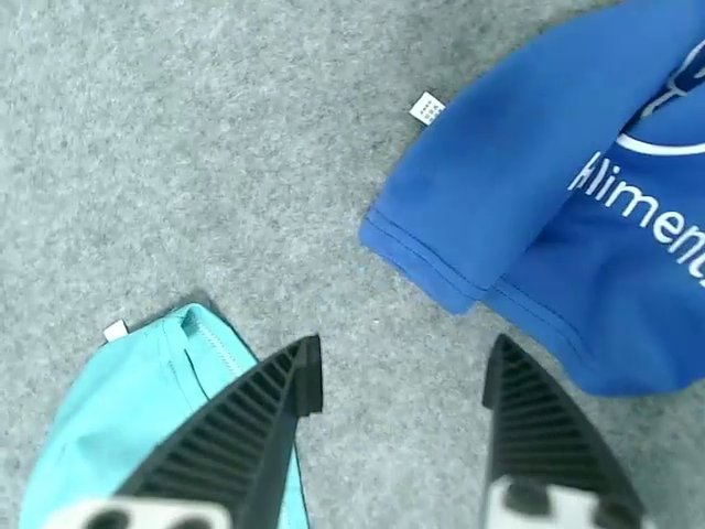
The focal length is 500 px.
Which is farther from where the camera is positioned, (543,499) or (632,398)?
(632,398)

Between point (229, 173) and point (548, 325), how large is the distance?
0.163 meters

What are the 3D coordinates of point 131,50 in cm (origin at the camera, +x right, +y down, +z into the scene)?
(-9.9, -9.7, 23.4)

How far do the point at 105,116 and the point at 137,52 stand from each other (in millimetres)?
35

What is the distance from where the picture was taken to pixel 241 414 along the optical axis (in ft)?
0.326

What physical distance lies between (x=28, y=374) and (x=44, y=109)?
0.472 feet

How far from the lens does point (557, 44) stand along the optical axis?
196 mm

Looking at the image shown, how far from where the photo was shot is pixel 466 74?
0.732 feet

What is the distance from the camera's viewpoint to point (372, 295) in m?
0.248

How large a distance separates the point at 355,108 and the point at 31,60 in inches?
6.24

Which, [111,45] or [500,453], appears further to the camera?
[111,45]

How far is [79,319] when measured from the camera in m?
0.268

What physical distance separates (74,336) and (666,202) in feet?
0.955

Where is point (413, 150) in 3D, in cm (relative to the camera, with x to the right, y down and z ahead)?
(3.0, -4.7, 21.4)

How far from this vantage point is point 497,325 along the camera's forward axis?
0.245 meters

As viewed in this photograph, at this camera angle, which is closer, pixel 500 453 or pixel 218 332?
pixel 500 453

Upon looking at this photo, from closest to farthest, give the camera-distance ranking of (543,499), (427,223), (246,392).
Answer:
(543,499)
(246,392)
(427,223)

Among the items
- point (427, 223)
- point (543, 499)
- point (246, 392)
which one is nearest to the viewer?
point (543, 499)

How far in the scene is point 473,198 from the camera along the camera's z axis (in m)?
0.206

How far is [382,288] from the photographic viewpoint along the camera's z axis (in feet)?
0.808

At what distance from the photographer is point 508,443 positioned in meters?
0.088

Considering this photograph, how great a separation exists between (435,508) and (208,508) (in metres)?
0.226

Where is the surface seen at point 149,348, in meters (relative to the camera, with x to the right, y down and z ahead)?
(-0.102, 0.047, 0.264)
